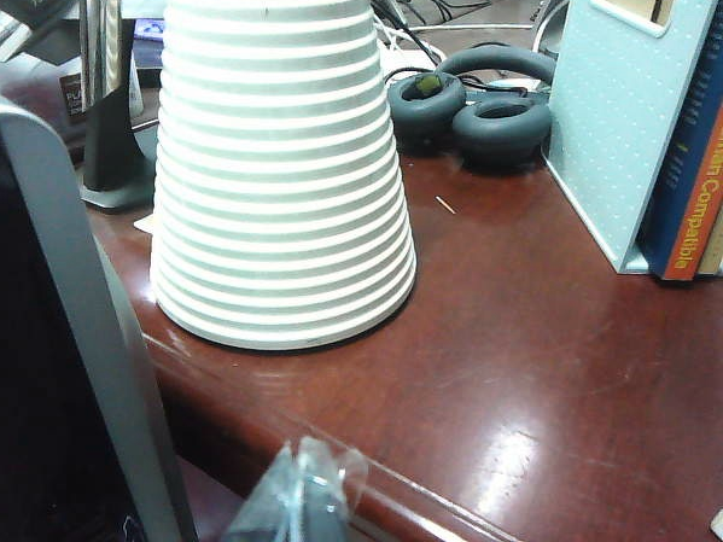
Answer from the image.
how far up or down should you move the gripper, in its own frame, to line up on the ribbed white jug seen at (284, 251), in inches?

Shift 2.1 in down.

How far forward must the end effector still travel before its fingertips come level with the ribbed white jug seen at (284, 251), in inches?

Approx. 6.9 in.

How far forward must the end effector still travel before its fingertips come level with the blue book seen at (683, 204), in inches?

Approx. 9.1 in.

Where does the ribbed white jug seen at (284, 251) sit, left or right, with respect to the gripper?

Left, no doubt.

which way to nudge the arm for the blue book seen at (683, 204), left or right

Should be right.

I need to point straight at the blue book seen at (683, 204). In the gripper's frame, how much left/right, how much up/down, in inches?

The gripper should go 7.9 in right and 2.0 in down.

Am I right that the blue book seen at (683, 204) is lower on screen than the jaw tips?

No.

